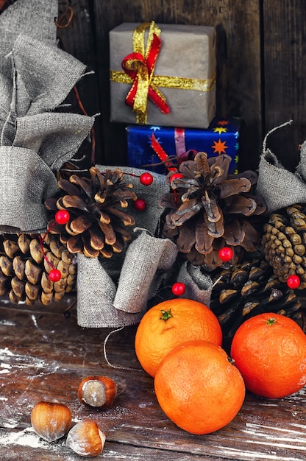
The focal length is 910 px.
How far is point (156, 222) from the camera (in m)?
0.78
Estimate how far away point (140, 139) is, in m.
0.80
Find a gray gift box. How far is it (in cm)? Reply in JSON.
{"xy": [168, 71], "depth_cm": 77.5}
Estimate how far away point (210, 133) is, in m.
0.79
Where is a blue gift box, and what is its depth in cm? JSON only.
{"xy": [181, 144], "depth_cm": 79.4}
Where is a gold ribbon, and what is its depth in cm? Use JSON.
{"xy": [169, 81], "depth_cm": 77.8}
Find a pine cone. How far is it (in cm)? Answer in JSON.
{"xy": [212, 210], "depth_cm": 71.4}
